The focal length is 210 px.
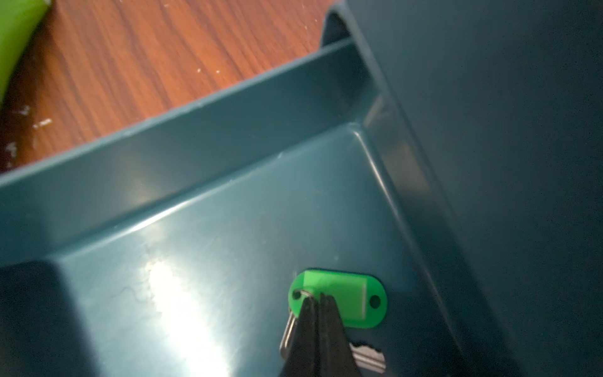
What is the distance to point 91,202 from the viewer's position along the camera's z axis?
7.7cm

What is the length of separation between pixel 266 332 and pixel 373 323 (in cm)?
5.3

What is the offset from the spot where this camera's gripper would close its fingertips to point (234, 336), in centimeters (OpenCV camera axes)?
(-3.6, 1.6, 0.7)

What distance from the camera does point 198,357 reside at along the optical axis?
9.9 centimetres

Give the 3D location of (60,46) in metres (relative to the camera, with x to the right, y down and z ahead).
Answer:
(-0.138, -0.074, 0.118)

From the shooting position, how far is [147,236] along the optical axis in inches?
4.06

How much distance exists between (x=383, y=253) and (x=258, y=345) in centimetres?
7.7

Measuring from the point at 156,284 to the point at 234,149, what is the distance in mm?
72

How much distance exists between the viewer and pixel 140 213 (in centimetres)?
10.2

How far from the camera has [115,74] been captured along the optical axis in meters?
0.121

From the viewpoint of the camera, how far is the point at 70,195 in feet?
0.227

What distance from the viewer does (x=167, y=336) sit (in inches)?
3.90

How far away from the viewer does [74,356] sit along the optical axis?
9.0cm

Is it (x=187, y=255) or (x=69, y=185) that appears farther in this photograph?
(x=187, y=255)

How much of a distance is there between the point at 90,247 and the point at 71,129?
0.061 m

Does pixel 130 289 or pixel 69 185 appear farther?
pixel 130 289

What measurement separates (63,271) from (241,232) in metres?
0.079

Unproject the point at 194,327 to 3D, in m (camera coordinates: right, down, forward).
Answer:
(-0.054, 0.062, 0.101)

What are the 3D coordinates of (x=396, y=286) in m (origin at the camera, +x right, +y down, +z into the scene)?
(0.048, 0.049, 0.115)

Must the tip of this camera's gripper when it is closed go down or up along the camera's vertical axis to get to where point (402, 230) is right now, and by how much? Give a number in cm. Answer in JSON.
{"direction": "up", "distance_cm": 2.9}

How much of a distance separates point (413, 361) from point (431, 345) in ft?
0.040

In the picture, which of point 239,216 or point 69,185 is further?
point 239,216

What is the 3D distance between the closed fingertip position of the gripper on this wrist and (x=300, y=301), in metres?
0.009

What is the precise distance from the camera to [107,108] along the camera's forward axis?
0.381 ft

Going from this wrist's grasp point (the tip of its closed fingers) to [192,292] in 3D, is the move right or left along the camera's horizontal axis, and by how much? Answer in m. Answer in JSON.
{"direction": "left", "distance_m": 0.057}
